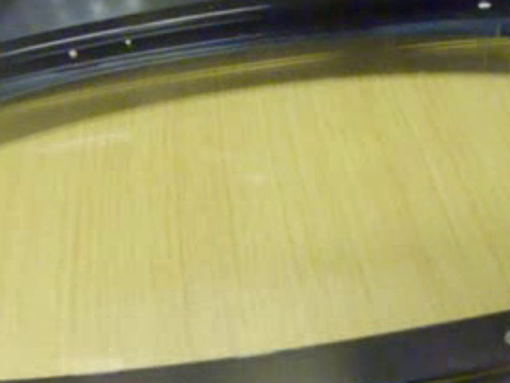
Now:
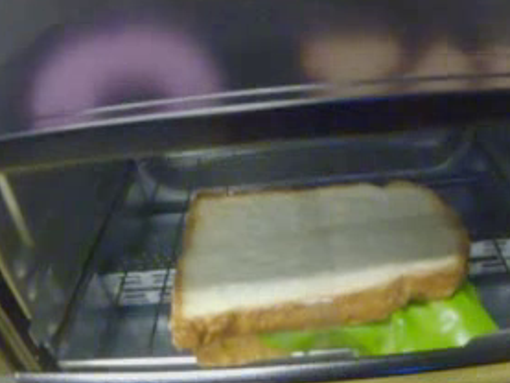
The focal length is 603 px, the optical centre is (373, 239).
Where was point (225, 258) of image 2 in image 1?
out of view
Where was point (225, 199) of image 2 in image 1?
out of view
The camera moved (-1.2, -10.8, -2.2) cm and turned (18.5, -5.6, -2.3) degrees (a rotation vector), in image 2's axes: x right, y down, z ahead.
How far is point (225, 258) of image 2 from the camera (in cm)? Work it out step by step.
In image 1: out of view, so can't triangulate
Depth: about 23.4 cm
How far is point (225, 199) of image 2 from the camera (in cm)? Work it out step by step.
In image 1: out of view, so can't triangulate
Depth: about 27.5 cm
